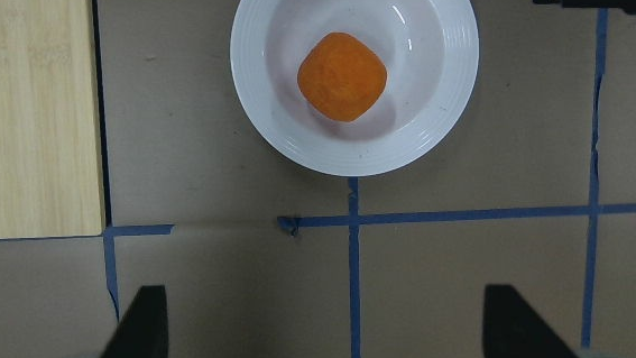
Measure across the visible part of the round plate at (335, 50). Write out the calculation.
Physical size ≈ 22.3 cm
Edges: (230, 50), (478, 50)
Apparent size = 478 - 230 = 248 px
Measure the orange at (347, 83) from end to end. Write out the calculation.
Physical size ≈ 7.0 cm
Edges: (311, 50), (372, 105)
Apparent size = √((372 - 311)² + (105 - 50)²) = 82 px
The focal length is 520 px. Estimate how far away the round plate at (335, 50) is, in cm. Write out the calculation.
Distance = focal length · physical size / apparent size = 520 · 22.3 / 248 = 46.8 cm
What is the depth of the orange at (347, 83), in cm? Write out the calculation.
Distance = focal length · physical size / apparent size = 520 · 7.0 / 82 = 44.4 cm
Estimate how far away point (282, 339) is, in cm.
52.8
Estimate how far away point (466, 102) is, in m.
0.474
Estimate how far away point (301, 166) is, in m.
0.507
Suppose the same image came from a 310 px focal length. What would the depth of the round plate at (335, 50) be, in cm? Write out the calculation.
Distance = focal length · physical size / apparent size = 310 · 22.3 / 248 = 27.9 cm
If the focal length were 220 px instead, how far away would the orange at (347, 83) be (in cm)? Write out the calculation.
Distance = focal length · physical size / apparent size = 220 · 7.0 / 82 = 18.8 cm
